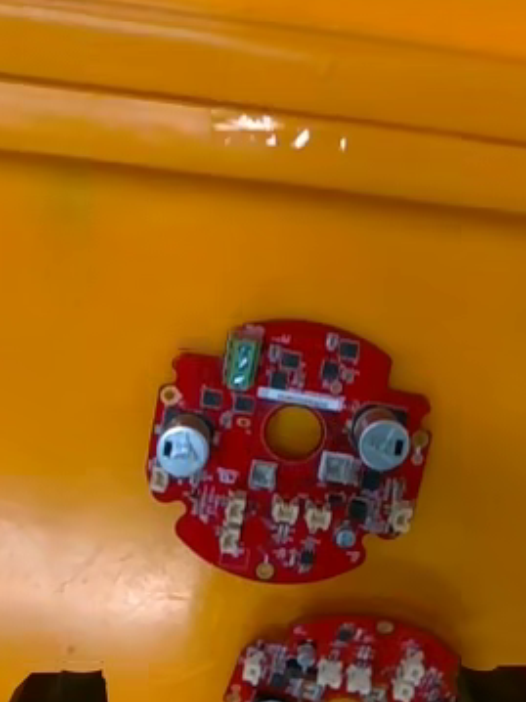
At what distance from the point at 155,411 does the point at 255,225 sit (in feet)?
0.238

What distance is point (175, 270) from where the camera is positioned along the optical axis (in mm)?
246

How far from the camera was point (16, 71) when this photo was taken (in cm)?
16.6

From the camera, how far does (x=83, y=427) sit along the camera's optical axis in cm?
26.6

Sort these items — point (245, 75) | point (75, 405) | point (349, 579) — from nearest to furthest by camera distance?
point (245, 75), point (75, 405), point (349, 579)

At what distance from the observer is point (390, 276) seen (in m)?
0.244

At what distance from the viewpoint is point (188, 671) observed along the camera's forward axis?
302mm

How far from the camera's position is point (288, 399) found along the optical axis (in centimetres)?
25.3

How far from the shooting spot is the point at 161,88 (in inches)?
6.55

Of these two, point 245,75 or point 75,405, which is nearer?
point 245,75

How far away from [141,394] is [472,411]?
0.367ft

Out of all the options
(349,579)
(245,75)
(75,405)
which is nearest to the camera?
(245,75)

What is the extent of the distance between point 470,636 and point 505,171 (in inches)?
7.65

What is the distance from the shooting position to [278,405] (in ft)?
0.834

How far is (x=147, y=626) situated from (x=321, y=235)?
163 mm

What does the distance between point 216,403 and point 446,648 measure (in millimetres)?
123

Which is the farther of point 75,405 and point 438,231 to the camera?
point 75,405

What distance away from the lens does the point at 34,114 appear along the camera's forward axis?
0.555 feet

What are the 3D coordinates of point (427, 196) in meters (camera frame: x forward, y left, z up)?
(0.174, -0.038, 0.035)

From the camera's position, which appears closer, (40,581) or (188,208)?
(188,208)

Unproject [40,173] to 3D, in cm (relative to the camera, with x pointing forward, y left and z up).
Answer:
(23.7, 6.8, 5.5)

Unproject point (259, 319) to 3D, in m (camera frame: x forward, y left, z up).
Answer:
(0.251, 0.001, 0.010)

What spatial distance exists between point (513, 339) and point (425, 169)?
9.9cm
